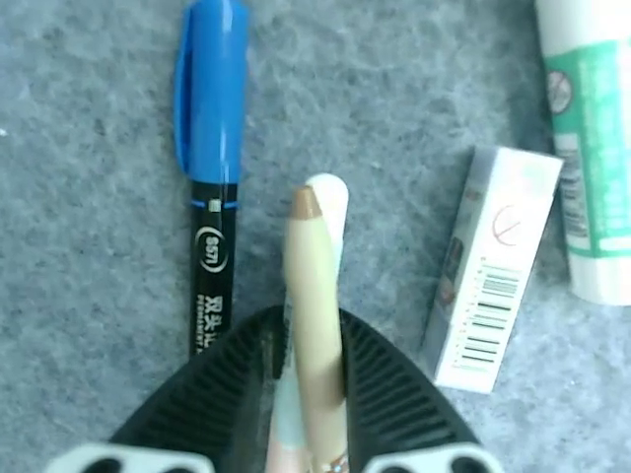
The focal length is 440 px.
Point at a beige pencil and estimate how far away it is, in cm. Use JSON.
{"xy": [315, 267], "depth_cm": 9.5}
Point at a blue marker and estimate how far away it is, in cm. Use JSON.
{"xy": [211, 109], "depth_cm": 9.7}
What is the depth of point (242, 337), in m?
0.106
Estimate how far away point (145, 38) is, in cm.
10.3
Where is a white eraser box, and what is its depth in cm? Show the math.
Location: (493, 267)
Opposite edges: (453, 387), (521, 150)
Apparent span = sqrt((521 - 453)**2 + (387 - 150)**2) = 247 px
True span ~ 5.9 cm
Depth = focal length * true span / apparent span = 440 * 5.9 / 247 = 10.5 cm
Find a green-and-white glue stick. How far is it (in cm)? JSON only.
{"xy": [591, 149], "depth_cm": 9.8}
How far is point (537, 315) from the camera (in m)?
0.123
